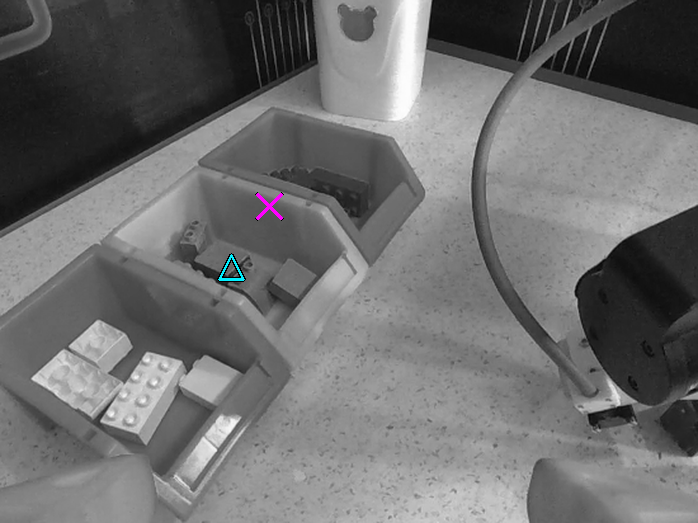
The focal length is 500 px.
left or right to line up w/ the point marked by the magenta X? Left.
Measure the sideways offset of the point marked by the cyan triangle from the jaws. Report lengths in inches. 3.7 inches to the left.
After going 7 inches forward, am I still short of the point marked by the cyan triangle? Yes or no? Yes.
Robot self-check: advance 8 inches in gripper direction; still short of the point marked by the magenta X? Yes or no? Yes.
